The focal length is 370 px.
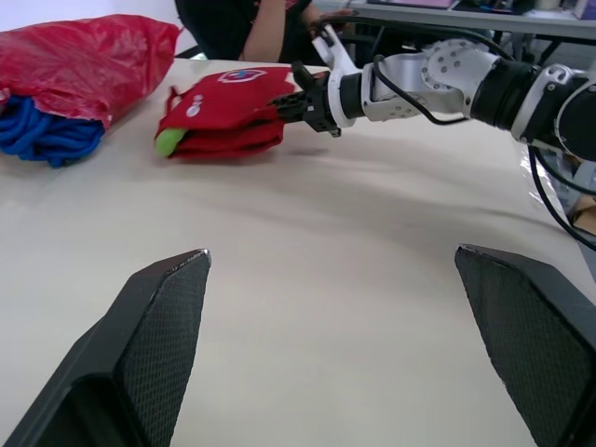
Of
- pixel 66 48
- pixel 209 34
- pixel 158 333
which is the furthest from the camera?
pixel 209 34

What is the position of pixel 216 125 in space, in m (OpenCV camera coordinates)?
(-0.097, -0.114, 0.416)

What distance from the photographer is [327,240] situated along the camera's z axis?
0.338 meters

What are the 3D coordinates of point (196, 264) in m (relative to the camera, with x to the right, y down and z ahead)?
(-0.027, 0.010, 0.093)

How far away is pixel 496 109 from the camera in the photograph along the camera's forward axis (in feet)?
0.997

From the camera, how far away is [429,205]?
37.8cm

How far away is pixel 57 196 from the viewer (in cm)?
39.5

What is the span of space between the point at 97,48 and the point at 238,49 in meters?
0.473

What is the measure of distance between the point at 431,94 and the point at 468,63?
38 mm

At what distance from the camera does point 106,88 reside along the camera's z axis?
46.3 cm

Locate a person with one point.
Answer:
(250, 23)

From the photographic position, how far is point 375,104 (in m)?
0.358

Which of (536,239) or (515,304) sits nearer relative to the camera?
(515,304)

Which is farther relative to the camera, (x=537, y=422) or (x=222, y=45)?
(x=222, y=45)

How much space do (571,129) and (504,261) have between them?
25.7cm

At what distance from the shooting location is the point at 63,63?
42.9 centimetres

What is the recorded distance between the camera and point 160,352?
0.068 meters

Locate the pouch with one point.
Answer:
(224, 107)
